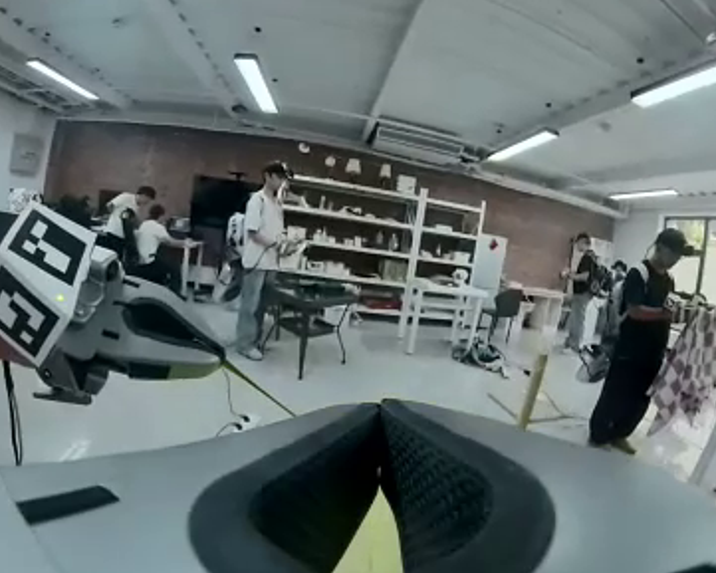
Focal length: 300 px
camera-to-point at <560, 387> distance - 2.59 m.
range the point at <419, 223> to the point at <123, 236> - 3.82 m.
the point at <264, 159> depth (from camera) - 4.18 m.
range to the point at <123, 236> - 3.17 m.
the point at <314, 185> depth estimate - 4.13 m.
